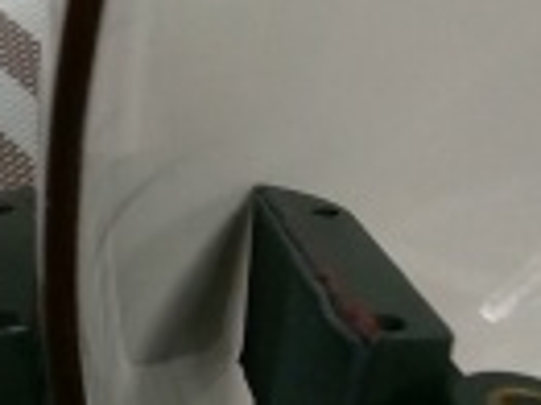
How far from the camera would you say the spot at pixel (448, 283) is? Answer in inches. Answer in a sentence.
The distance between the lens and the spot at pixel (448, 283) is 5.9 in.
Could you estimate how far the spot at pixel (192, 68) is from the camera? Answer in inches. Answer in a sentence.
From the viewpoint of this photo, the spot at pixel (192, 68) is 3.3 in away.
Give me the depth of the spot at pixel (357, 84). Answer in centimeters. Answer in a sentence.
From the lens, the spot at pixel (357, 84) is about 10.7 cm away.
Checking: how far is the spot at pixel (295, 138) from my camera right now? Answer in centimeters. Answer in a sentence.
From where the picture was taken, the spot at pixel (295, 138) is about 10.2 cm away.
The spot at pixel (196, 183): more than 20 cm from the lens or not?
No.
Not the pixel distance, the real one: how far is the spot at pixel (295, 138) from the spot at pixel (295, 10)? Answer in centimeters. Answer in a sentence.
As the crow flies, the spot at pixel (295, 138) to the spot at pixel (295, 10) is 1.5 cm.
